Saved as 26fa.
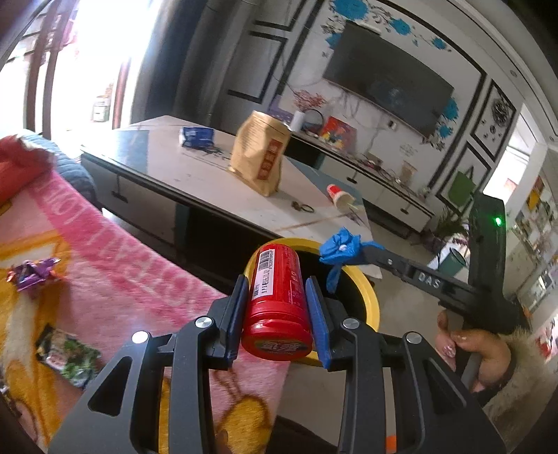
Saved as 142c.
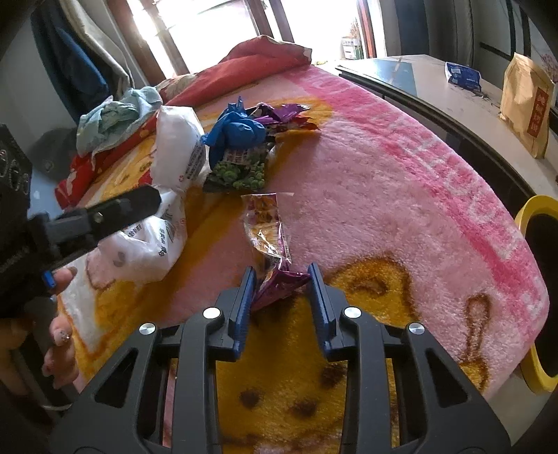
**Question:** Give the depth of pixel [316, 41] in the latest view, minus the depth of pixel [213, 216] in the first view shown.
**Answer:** 1.309 metres.

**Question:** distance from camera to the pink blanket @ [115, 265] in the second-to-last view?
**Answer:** About 0.201 metres.

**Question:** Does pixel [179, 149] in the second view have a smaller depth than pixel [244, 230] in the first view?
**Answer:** Yep.

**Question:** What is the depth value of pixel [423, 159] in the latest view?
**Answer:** About 0.153 metres.

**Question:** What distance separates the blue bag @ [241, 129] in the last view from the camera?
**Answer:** About 0.163 metres.

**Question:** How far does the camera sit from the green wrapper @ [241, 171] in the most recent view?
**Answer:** About 0.183 metres.

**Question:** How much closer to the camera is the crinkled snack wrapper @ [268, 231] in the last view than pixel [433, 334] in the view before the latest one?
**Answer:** 0.961 metres.

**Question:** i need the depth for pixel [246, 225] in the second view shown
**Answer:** About 0.141 metres.

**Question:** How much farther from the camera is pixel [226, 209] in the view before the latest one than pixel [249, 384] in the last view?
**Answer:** 0.501 metres.

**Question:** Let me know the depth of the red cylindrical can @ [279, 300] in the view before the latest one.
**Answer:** About 0.095 metres.

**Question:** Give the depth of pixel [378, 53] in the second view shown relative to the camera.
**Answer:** About 1.198 metres.

